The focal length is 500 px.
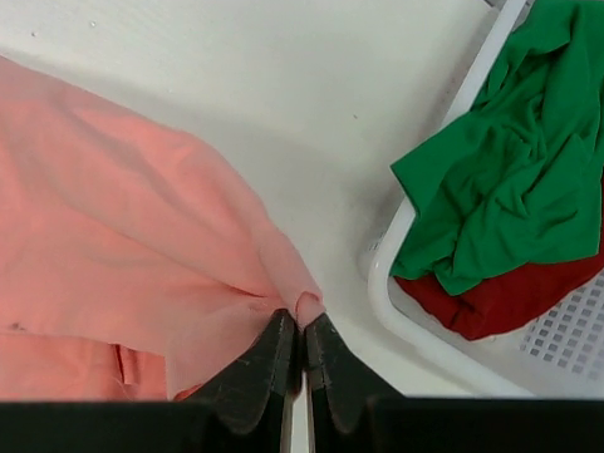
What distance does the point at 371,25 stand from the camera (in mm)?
426

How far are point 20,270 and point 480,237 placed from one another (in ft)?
1.088

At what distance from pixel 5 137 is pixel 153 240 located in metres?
0.114

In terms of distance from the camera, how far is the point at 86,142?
10.45 inches

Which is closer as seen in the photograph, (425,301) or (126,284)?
(126,284)

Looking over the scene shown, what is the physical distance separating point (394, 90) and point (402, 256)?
14.8cm

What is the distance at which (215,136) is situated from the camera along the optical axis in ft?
1.248

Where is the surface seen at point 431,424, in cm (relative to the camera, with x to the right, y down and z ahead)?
(0.8, 1.3, 3.1)

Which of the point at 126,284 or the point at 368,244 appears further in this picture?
the point at 368,244

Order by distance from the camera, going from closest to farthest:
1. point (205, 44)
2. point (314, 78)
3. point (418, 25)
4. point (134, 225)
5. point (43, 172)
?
point (134, 225), point (43, 172), point (205, 44), point (314, 78), point (418, 25)

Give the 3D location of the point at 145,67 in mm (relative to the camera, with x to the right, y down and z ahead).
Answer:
(-113, -115, 360)

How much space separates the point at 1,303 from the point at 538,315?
1.420 ft

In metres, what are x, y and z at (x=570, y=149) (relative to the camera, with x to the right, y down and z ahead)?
(0.216, -0.061, 0.400)

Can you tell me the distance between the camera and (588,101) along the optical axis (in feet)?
1.342

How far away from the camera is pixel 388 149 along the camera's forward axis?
1.433 ft

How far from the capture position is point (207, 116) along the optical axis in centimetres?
37.8

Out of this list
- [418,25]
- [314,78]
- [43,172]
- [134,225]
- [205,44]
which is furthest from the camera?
[418,25]

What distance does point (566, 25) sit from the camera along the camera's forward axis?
0.375 m

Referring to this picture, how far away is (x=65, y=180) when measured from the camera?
0.899 feet

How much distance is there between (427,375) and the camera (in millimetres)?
462

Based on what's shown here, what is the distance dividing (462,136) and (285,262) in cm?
22.2

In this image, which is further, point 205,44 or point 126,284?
point 205,44
